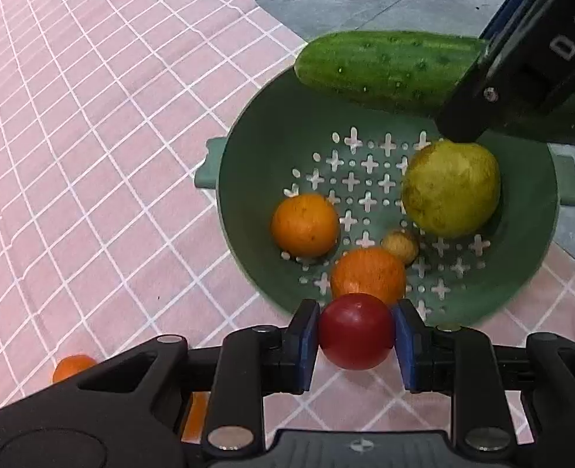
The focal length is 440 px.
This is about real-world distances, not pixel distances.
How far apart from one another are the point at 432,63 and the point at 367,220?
0.161m

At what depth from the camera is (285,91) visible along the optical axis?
0.269m

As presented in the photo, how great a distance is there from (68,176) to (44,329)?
5.29 inches

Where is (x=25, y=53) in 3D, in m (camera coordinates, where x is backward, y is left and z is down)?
(-0.448, 0.343, -0.214)

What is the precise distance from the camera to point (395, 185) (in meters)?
0.305

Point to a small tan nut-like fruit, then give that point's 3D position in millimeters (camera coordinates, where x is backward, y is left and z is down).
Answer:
[400, 246], at (-267, -70, 8)

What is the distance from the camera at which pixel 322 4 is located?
94.5 centimetres

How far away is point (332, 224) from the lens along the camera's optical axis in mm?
272

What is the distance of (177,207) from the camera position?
32.8 cm

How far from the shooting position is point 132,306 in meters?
0.304

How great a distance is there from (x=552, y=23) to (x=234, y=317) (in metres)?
0.259

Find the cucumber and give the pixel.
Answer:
[388,71]

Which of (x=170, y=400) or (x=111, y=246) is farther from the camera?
(x=111, y=246)

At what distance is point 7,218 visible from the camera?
1.163 ft

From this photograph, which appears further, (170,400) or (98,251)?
(98,251)

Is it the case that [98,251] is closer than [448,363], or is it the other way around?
[448,363]

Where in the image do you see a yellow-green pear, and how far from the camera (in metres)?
(451,189), 0.240 metres

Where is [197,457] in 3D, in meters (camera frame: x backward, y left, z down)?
(-0.062, 0.015, 0.035)

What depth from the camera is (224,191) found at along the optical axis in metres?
0.239

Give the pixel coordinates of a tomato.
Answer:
[356,332]

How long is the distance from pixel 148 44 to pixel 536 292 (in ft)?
1.362

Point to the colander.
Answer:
(529, 261)
